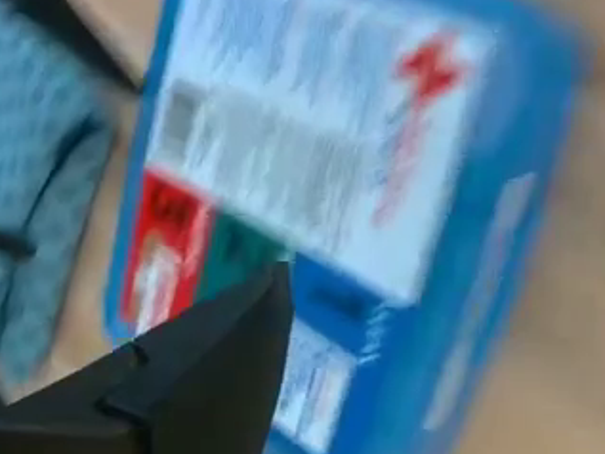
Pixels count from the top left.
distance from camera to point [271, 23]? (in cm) 18.7 cm
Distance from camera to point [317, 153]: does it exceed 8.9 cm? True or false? true
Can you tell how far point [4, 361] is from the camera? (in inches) 14.3 in
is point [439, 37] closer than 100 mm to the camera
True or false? false
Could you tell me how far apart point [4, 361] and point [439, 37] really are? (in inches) 12.0 in
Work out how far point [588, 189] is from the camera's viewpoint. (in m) 0.165 m
